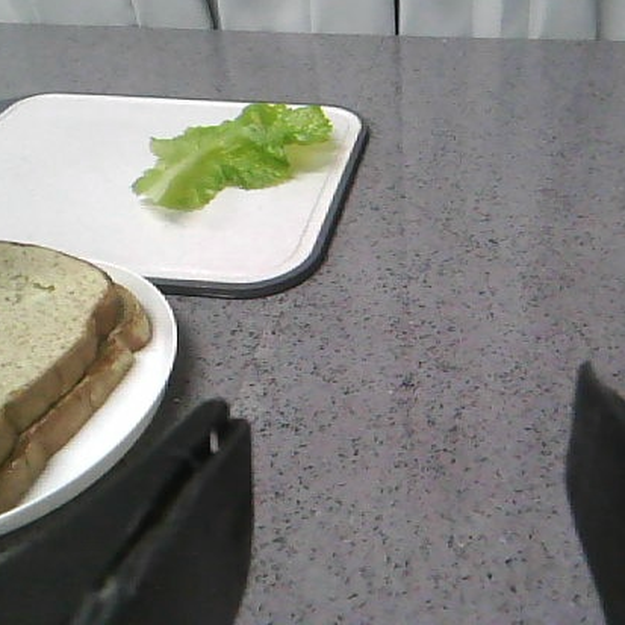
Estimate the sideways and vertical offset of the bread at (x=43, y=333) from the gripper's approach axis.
left 0.159 m, down 0.083 m
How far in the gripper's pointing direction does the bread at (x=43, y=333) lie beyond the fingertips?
around 0.199 m
